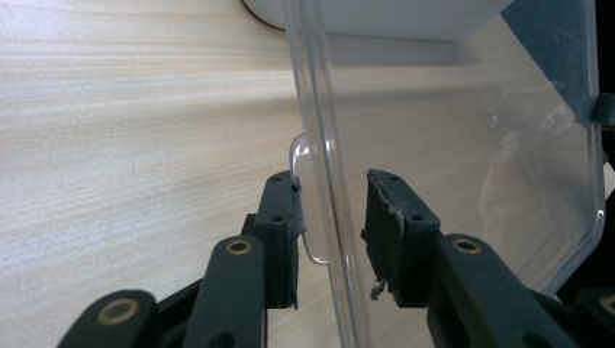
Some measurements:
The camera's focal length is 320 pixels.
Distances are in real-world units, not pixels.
Going straight from point (177, 270) to point (45, 22) covers 4.9 in.
Going straight from point (21, 86) to point (79, 77) covers 0.8 in.
Going straight from point (318, 324) to point (2, 135) covers 5.7 in.
For point (45, 22) versus point (2, 135), the deeper object is point (45, 22).
In terms of distance to the camera, between point (79, 77) and point (121, 324) the larger belongs to point (79, 77).
